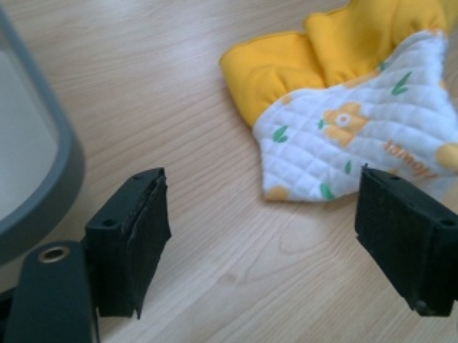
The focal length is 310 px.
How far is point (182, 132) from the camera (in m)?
0.234
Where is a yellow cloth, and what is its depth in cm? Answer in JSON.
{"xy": [286, 62], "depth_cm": 24.1}
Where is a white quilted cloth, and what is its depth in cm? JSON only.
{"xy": [381, 122], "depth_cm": 17.3}
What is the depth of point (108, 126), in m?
0.233
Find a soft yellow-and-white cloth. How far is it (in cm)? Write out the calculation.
Position in the image: (341, 96)
Edge pixels: (241, 112), (446, 93)
Size in pixels = sqrt((446 - 241)^2 + (112 - 93)^2) = 206 px
True size ≈ 12.5 cm
Distance from the camera = focal length * true size / size in pixels = 310 * 12.5 / 206 = 18.8 cm
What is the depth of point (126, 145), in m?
0.224
